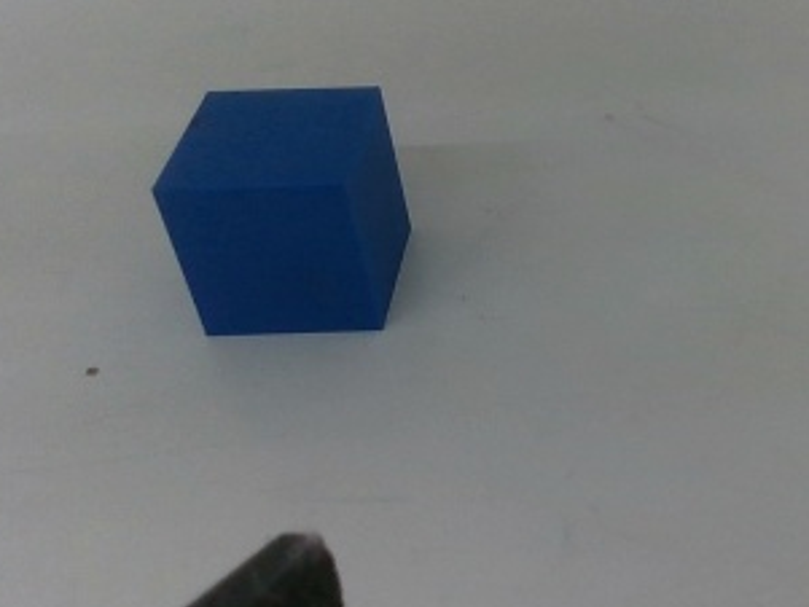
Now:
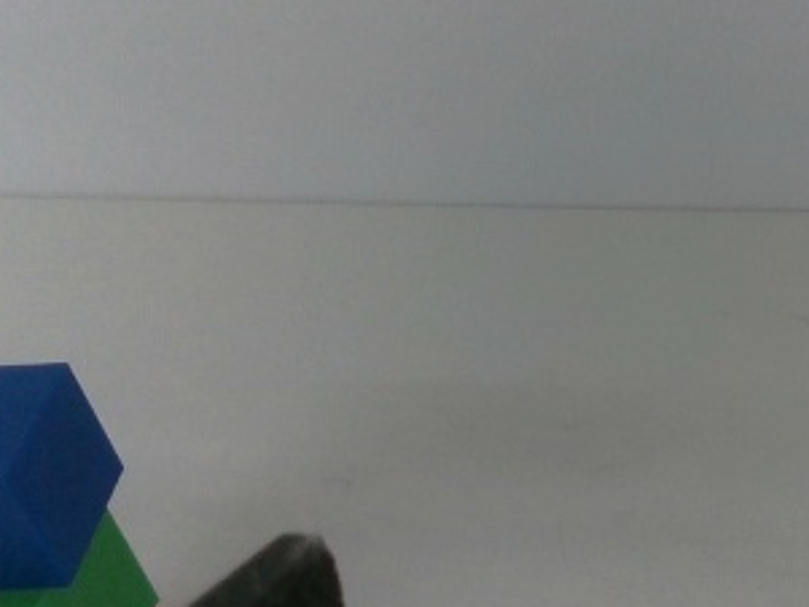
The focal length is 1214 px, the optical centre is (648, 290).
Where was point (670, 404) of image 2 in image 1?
[398, 45]
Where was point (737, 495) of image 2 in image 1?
[474, 109]
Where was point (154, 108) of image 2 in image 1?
out of view
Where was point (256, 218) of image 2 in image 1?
out of view
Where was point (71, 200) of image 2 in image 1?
out of view
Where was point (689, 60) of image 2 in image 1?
out of view
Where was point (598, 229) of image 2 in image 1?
out of view
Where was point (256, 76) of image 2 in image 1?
out of view
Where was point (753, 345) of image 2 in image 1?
out of view
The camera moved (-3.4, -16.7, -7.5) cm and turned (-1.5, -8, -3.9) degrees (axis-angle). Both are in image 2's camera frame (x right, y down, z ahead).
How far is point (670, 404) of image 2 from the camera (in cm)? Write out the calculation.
In image 1: (398, 45)
Lens distortion: small
Corrected for the turn = (398, 45) rotated by (1.5, 8, 3.9) degrees = (588, 6)
Disparity in y = 6 - 404 = -398 px
Pixels from centre = 6 - 290 = -284 px
Depth = (focal length × move down - pixels from centre × move ahead) / disparity = (1214 × (-16.7) - (-284) × (-7.5)) / (-398) = (-20273.8 - 2130) / (-398) = -22403.8 / (-398) = 56.3 cm
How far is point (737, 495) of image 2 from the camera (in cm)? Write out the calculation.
In image 1: (474, 109)
Lens distortion: small
Corrected for the turn = (474, 109) rotated by (1.5, 8, 3.9) degrees = (658, 73)
Disparity in y = 73 - 495 = -422 px
Pixels from centre = 73 - 290 = -217 px
Depth = (focal length × move down - pixels from centre × move ahead) / disparity = (1214 × (-16.7) - (-217) × (-7.5)) / (-422) = (-20273.8 - 1627.5) / (-422) = -21901.3 / (-422) = 51.9 cm
